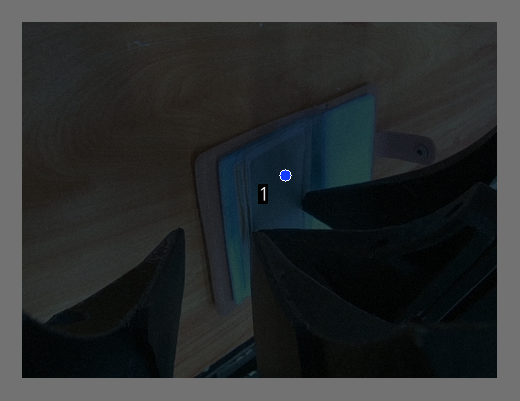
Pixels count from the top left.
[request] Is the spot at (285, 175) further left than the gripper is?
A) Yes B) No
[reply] B
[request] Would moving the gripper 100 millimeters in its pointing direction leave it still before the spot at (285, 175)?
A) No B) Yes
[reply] A
